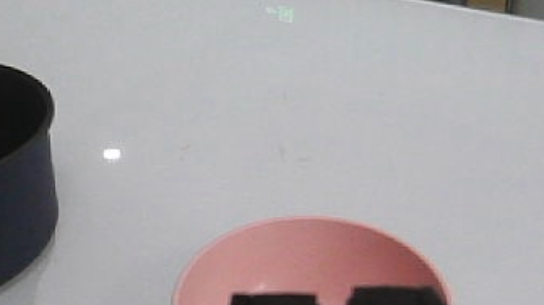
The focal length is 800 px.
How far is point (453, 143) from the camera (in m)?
0.639
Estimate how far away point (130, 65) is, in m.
0.743
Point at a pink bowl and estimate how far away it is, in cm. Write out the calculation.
Position in the image: (322, 257)
Endpoints: (172, 303), (425, 260)
Span in pixels = √((425 − 172)² + (303 − 260)²) = 257 px
Real span ≈ 13.3 cm
Distance = focal length × real span / span in pixels = 800 × 13.3 / 257 = 41.4 cm
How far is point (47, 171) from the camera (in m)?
0.476
